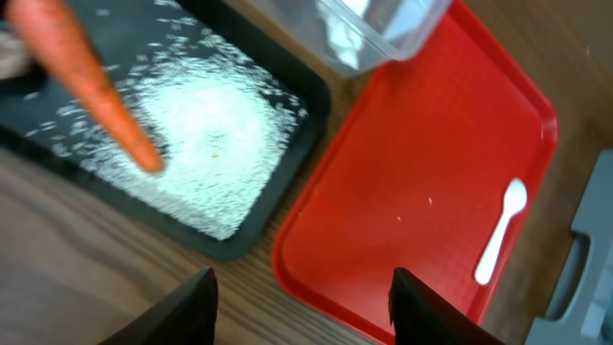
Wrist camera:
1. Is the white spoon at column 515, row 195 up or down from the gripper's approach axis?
down
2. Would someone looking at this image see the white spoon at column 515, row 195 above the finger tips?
yes
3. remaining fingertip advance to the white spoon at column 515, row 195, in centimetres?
approximately 30.2 cm
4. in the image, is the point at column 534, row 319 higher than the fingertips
no
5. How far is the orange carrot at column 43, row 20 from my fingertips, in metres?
approximately 0.269 m
